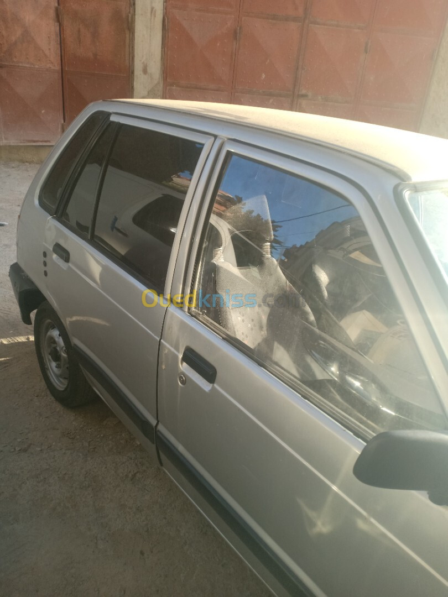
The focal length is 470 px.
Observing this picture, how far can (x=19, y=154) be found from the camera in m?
8.05

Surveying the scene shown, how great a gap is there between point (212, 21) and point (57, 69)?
104 inches

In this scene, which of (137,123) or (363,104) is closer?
(137,123)

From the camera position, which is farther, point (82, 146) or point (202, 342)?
point (82, 146)

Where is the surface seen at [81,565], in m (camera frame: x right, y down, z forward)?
(-0.60, 1.13, 1.99)

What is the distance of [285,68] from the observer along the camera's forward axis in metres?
8.23

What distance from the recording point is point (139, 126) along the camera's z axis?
2.09 m

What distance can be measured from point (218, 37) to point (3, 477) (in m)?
7.68

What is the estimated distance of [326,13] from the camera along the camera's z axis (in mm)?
7949

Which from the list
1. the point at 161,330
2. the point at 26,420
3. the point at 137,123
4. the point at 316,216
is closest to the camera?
the point at 316,216

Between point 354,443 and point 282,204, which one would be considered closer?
point 354,443

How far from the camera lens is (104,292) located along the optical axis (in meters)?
2.09

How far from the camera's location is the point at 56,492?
230 centimetres

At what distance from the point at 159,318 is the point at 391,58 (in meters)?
8.52

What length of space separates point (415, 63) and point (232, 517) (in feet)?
30.0

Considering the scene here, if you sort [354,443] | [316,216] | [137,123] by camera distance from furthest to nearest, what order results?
[137,123] > [316,216] > [354,443]

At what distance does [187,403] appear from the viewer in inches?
66.7

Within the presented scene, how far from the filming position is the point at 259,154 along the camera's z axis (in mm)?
1545

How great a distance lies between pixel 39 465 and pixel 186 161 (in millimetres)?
1731

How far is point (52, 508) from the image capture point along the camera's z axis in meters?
2.23

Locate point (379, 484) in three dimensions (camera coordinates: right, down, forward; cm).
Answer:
(34, 41, 104)

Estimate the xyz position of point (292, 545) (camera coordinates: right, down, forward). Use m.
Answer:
(0.21, 0.74, 1.41)

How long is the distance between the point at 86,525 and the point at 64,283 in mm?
1159
